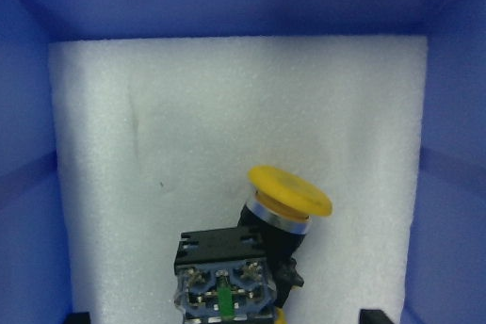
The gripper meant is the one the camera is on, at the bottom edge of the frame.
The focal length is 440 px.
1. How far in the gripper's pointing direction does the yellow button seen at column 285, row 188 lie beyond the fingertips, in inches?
0.8 in.
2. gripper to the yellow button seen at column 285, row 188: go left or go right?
Right.
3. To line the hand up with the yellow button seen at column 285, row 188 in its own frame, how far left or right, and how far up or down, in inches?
Right by 1.1 in; up by 1.8 in.
